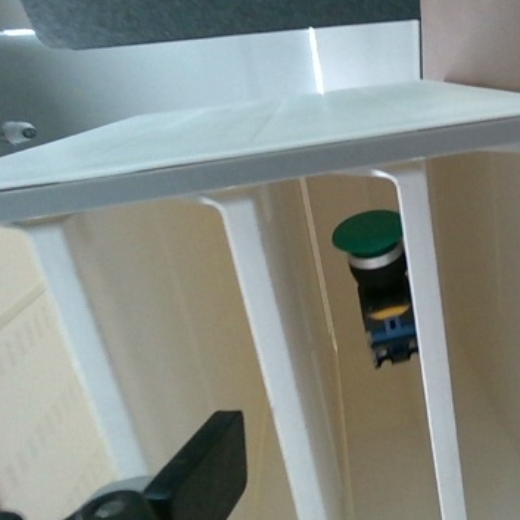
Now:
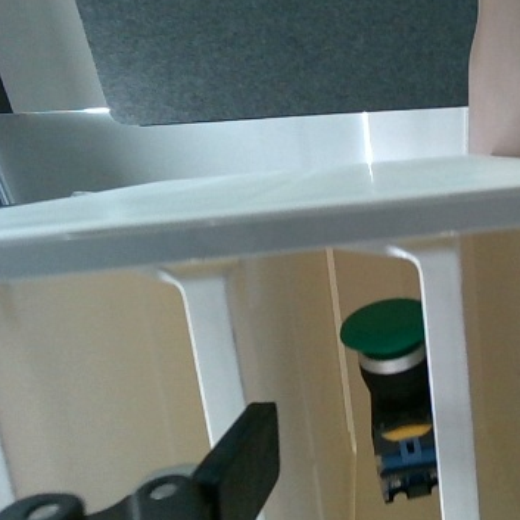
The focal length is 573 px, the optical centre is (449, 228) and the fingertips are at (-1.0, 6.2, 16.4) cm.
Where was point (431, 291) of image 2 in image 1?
[407, 203]
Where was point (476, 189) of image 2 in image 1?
[438, 124]
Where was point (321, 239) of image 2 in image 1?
[323, 166]
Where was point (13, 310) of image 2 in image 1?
[87, 231]
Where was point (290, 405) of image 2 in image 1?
[295, 299]
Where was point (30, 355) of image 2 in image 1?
[100, 265]
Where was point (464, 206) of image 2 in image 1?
[429, 137]
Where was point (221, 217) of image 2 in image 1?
[248, 154]
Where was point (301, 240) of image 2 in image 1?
[308, 168]
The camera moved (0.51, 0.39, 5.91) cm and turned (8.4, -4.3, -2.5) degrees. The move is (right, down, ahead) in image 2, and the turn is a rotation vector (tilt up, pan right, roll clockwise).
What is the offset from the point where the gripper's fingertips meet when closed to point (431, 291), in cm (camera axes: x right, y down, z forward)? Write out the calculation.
In image 1: (407, 203)
Lens distortion: small
Without the rotation = (407, 203) rotated by (-8.4, 4.3, 2.5) degrees = (449, 286)
Parallax in x = 449 − 431 = 18 px
Pixels from centre = 449 − 449 = 0 px
Depth = (focal length × move right − pixels from centre × move ahead) / parallax = (573 × 0.51 − 0 × 5.91) / 18 = (292.23 − 0) / 18 = 292.23 / 18 = 16.2 cm
Right of the camera = (x − centre x) × depth / focal length = (431 − 449) × 16.2 / 573 = -0.5 cm
Down from the camera = (y − centre y) × depth / focal length = (291 − 228) × 16.2 / 573 = 1.8 cm
From the fingertips = (right, down, depth) − fingertips = (-0.5, 1.8, 16.2) − (-1.0, 6.2, 16.4) = (0.5, -4.4, -0.2) cm
Would closing now pinch that exact spot? no
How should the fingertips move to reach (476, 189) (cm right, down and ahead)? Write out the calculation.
In image 1: (438, 124)
Lens distortion: small
Without the rotation = (438, 124) rotated by (-8.4, 4.3, 2.5) degrees = (484, 210)
Parallax in y = 210 − 189 = 21 px
Pixels from centre = 210 − 228 = -18 px
Depth = (focal length × move down − pixels from centre × move ahead) / parallax = (573 × 0.39 − (-18) × 5.91) / 21 = (223.47 − (-106.38)) / 21 = 329.85 / 21 = 15.7 cm
Right of the camera = (x − centre x) × depth / focal length = (476 − 449) × 15.7 / 573 = 0.7 cm
Down from the camera = (y − centre y) × depth / focal length = (189 − 228) × 15.7 / 573 = -1.1 cm
From the fingertips = (right, down, depth) − fingertips = (0.7, -1.1, 15.7) − (-1.0, 6.2, 16.4) = (1.7, -7.3, -0.7) cm
Would closing now pinch that exact spot? no
